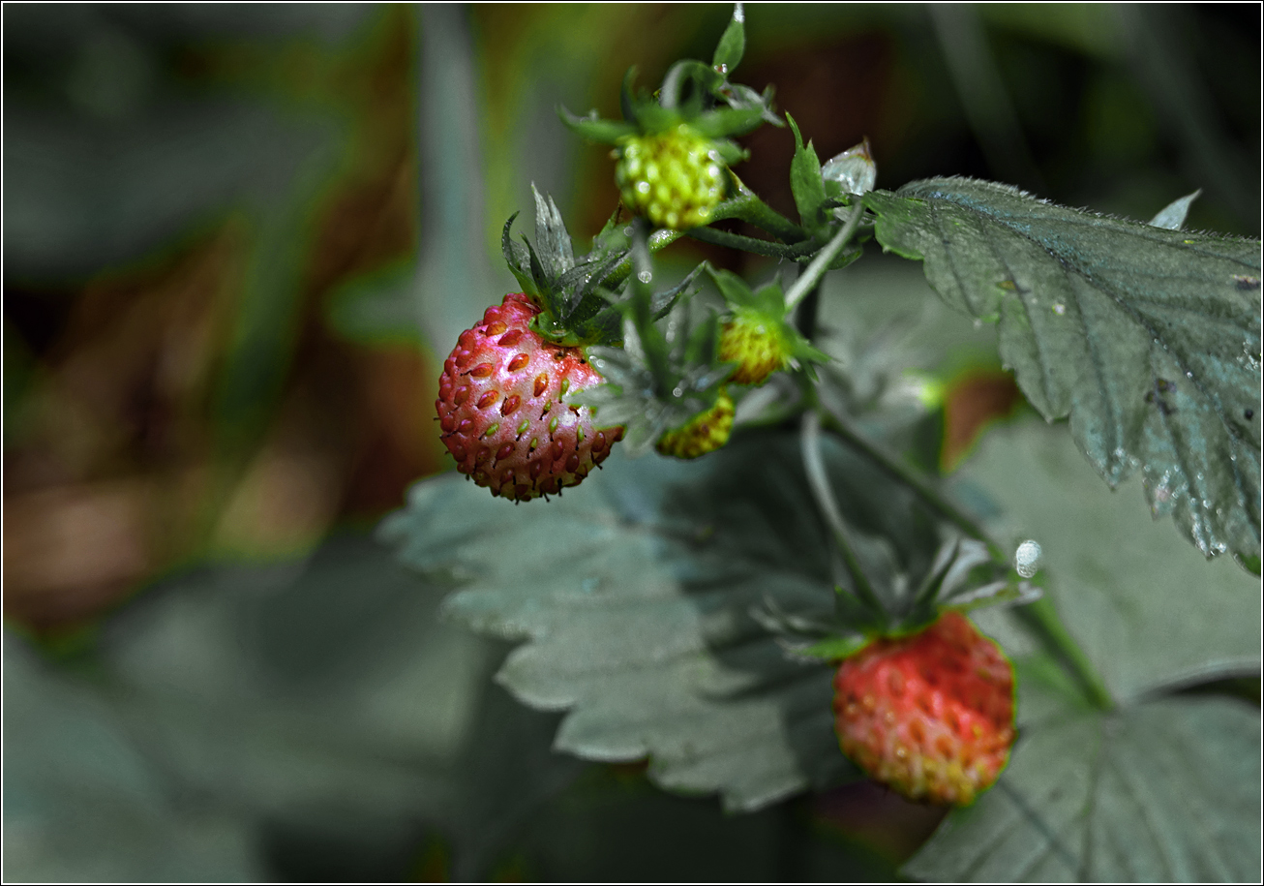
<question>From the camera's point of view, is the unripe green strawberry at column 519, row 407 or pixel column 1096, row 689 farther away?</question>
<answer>Pixel column 1096, row 689.</answer>
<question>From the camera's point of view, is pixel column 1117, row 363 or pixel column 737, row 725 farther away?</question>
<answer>Pixel column 737, row 725.</answer>
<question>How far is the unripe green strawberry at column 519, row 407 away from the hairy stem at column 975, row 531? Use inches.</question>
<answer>1.4 inches.</answer>
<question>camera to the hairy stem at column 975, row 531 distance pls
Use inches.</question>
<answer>4.0 inches.</answer>
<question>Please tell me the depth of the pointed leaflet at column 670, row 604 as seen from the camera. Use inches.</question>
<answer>4.4 inches.</answer>
